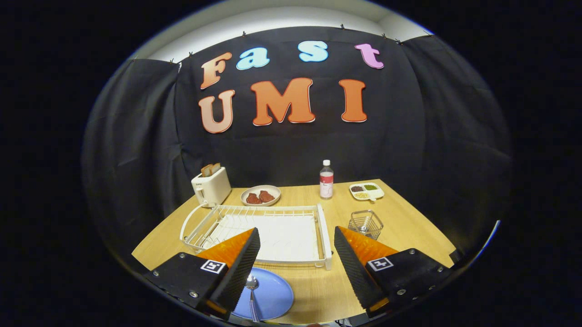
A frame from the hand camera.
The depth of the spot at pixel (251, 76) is 668 mm.
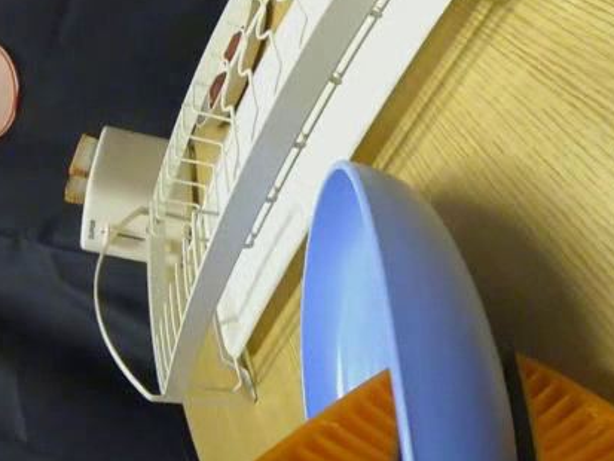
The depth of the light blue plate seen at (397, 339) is 95 mm.
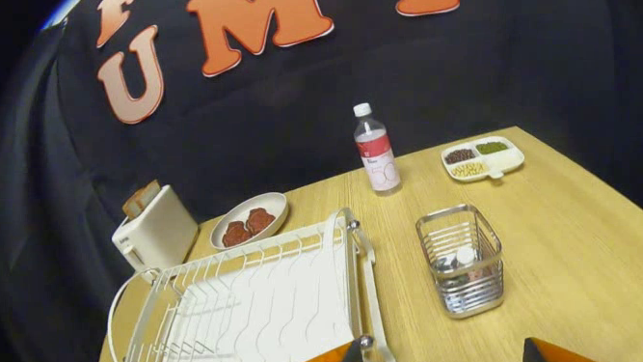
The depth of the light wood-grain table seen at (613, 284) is 206 mm.
